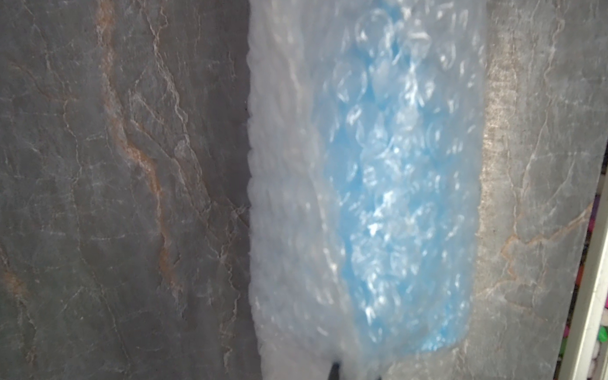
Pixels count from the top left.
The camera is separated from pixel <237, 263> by 18.4 centimetres.
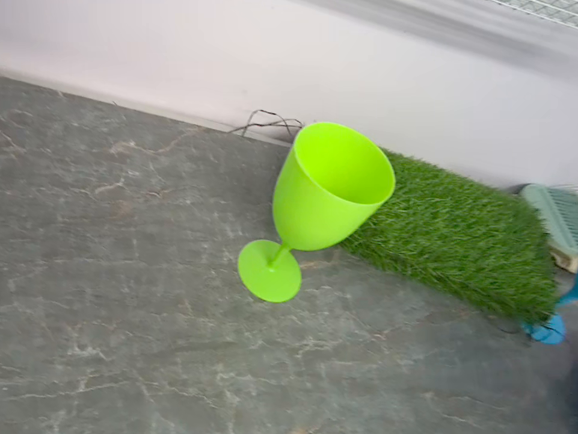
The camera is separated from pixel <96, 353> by 32.8 centimetres.
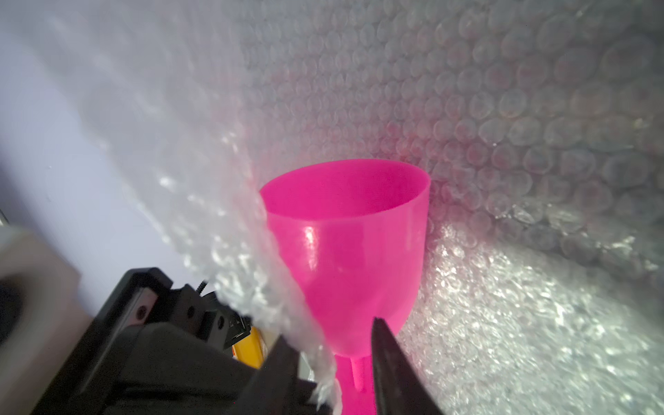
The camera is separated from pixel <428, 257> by 14.2 centimetres.
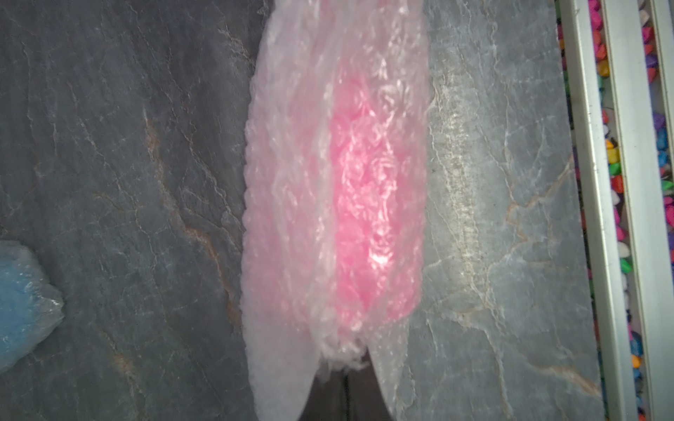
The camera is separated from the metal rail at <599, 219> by 15.7 centimetres.
